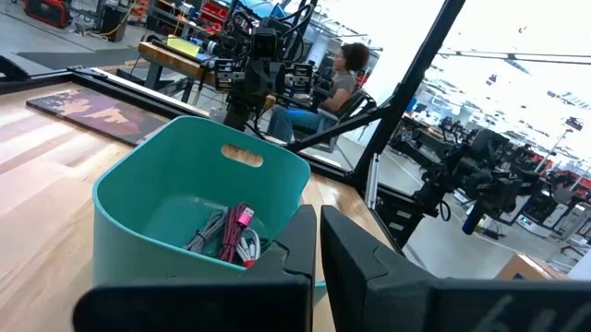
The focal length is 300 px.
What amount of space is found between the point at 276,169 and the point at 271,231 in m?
0.092

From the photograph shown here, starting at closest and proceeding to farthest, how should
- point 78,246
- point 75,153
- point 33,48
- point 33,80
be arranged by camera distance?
point 78,246 → point 75,153 → point 33,80 → point 33,48

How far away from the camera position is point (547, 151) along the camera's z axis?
400.0 centimetres

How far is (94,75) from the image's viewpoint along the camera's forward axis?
69.6cm

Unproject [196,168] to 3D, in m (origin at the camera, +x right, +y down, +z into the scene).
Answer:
(-0.144, 0.000, 0.425)

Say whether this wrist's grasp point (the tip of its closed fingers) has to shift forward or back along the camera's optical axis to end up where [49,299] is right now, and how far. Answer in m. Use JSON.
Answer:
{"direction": "forward", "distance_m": 0.126}

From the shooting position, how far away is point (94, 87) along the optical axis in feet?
2.166

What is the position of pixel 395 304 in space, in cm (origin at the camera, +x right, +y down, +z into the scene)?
(1.5, 2.1, 4.6)

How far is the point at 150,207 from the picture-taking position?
1.170ft

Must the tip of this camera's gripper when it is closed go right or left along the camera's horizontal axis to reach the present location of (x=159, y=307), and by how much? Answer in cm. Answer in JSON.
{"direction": "left", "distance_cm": 2.7}

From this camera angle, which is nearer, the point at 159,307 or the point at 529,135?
the point at 159,307

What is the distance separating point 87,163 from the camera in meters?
0.412

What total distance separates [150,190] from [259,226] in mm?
165

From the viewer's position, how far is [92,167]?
0.409 meters

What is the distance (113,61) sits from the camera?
4134 millimetres

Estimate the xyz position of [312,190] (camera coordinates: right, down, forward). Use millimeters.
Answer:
(34, 50, 680)

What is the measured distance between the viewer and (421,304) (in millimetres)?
39

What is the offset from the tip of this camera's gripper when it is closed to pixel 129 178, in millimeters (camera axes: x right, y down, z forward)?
(-156, -10, 149)

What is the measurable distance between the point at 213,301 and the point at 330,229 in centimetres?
5.5

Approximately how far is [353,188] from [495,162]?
362mm

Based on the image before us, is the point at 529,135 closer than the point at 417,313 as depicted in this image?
No

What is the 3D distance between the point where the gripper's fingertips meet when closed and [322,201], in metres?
0.543

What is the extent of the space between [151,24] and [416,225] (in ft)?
18.005

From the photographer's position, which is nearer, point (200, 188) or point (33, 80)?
point (200, 188)

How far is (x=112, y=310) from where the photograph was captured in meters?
0.035

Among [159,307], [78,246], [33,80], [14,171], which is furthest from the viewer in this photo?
[33,80]

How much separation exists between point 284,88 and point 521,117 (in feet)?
15.654
